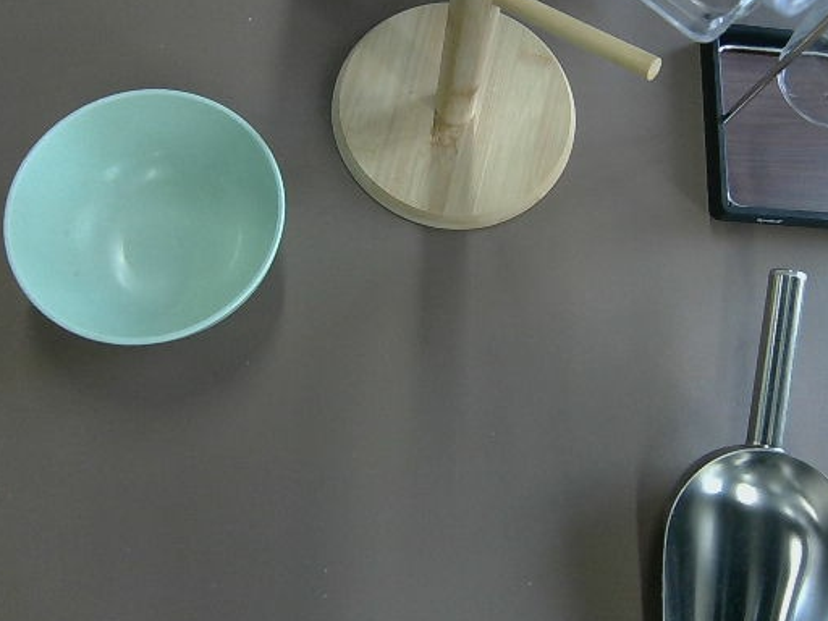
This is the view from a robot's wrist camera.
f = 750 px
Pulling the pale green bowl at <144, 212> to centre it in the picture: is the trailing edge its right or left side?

Left

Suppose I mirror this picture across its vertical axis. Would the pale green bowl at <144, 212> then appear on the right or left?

Right

